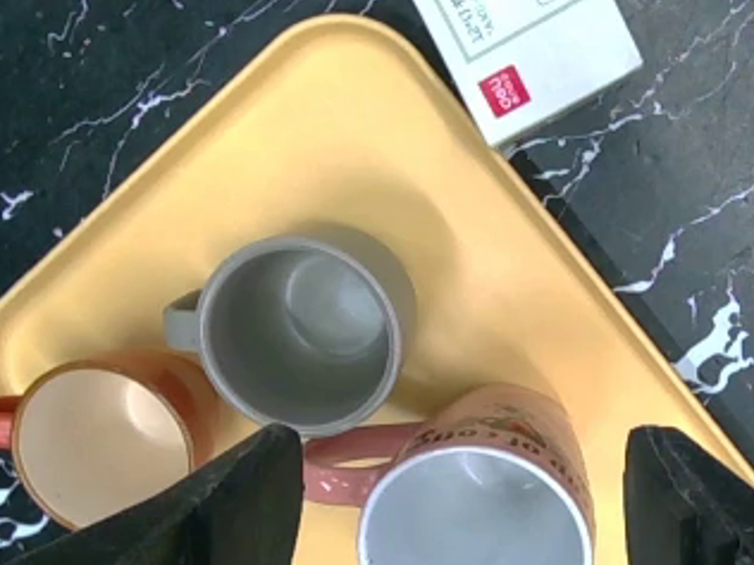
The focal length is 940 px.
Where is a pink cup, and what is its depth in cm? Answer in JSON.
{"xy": [476, 535], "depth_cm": 31.5}
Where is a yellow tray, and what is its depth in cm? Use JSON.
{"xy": [337, 125], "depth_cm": 32.7}
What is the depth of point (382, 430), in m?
0.316
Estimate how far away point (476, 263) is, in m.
0.337
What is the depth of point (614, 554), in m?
0.363
